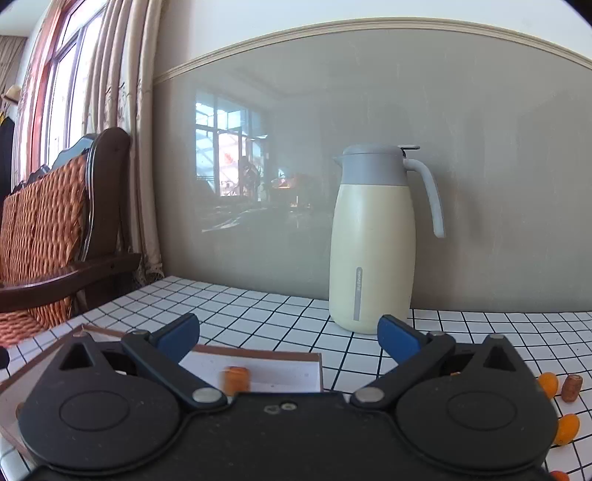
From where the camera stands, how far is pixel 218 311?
47.5cm

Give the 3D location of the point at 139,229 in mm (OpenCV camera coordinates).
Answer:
(-401, -60, 662)

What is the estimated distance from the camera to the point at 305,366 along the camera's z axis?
0.28 m

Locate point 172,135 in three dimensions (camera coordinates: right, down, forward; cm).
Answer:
(-29.9, -30.0, 62.4)

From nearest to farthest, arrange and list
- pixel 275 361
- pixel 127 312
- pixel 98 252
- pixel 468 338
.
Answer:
pixel 275 361 → pixel 468 338 → pixel 127 312 → pixel 98 252

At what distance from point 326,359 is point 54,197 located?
0.87 m

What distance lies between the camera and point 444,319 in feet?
1.32

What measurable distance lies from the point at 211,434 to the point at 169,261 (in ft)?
2.41

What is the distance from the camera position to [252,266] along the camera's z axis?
1.992 ft

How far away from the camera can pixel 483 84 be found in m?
0.34

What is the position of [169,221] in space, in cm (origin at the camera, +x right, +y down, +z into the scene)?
(-31.7, -8.2, 68.3)

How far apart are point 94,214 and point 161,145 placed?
10.06 inches

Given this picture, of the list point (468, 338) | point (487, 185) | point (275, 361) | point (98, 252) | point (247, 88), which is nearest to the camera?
point (275, 361)

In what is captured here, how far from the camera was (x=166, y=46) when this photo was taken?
1.959 feet

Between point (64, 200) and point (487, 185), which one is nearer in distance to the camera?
point (487, 185)

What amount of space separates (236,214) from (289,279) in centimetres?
18.3

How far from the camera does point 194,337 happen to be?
4.67 inches

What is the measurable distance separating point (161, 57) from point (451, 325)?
3.241 feet

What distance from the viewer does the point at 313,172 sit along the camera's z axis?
1.682 ft

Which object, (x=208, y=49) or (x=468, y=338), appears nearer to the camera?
(x=468, y=338)

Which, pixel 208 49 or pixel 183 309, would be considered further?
pixel 208 49

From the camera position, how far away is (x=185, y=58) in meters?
0.58

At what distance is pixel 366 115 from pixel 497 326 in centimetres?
43.7
